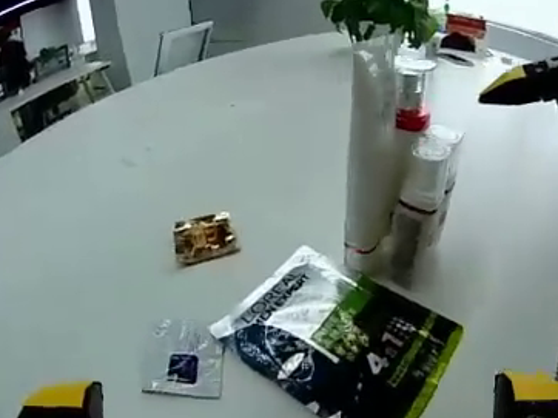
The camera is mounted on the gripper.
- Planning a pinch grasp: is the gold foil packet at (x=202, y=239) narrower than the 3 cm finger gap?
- no
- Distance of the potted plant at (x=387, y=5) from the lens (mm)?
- 771 mm
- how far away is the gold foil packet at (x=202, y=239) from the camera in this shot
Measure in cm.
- 31.6 cm
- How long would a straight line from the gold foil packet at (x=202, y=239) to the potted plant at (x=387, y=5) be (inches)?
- 35.2 in
